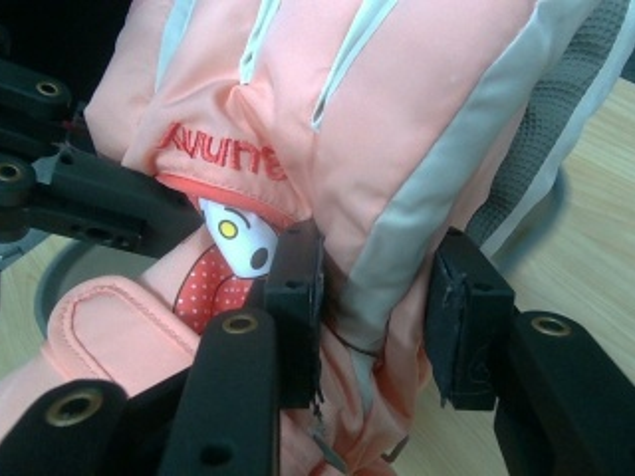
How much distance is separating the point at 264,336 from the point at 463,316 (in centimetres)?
3.2

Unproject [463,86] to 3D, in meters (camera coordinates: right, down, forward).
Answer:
(0.022, -0.023, 0.065)

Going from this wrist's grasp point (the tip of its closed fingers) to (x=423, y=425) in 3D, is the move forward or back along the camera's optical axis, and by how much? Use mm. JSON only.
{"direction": "forward", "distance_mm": 143}

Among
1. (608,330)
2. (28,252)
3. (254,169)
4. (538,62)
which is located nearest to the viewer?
(538,62)

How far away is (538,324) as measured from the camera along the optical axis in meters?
0.07

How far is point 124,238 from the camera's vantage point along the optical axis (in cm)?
11.0

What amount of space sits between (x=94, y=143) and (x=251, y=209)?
0.184 ft

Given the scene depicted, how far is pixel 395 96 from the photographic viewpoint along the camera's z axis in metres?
0.07

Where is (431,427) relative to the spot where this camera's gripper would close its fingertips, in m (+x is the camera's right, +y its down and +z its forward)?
(0.057, 0.106, 0.142)

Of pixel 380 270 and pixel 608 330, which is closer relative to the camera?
pixel 380 270

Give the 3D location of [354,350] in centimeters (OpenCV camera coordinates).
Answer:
(0.8, 2.5, 9.4)

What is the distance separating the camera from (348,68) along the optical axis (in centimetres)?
7.4

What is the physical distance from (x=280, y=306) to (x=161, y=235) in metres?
0.05

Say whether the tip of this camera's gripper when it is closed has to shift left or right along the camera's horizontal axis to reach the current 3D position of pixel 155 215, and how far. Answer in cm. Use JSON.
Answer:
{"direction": "left", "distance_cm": 4.7}

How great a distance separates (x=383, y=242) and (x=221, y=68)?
4.8 centimetres

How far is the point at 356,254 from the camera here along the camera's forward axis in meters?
0.08

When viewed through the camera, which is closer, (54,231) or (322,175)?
(322,175)

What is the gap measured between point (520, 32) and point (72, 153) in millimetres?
95

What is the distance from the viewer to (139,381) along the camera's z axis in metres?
0.08

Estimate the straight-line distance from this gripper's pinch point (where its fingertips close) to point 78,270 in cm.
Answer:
22.7

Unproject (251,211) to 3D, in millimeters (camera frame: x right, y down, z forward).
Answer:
(-13, -5, 86)

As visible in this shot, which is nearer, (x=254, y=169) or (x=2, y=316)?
(x=254, y=169)

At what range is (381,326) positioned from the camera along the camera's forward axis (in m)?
0.09

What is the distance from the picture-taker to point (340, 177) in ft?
0.25

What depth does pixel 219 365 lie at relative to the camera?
5.6 centimetres

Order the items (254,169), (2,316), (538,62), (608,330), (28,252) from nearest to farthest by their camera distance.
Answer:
(538,62), (254,169), (608,330), (2,316), (28,252)
